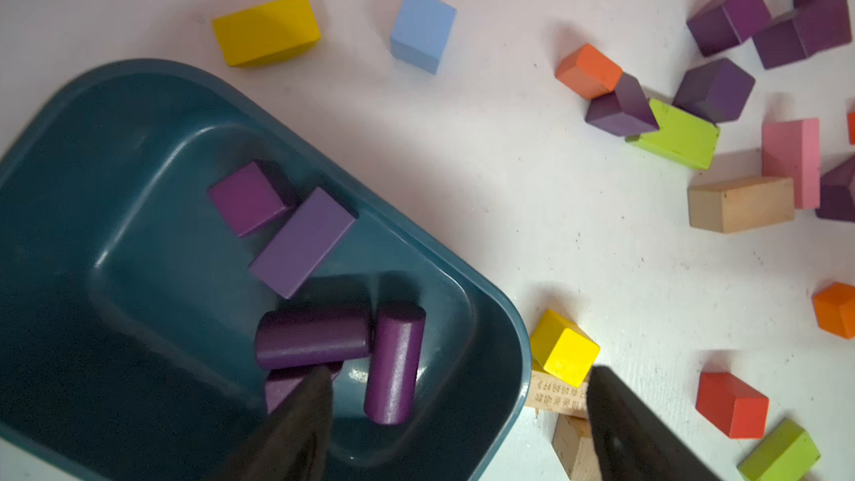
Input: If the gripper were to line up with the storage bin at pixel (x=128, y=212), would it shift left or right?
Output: Left.
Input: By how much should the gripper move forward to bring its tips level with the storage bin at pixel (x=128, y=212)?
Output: 4.1 inches.
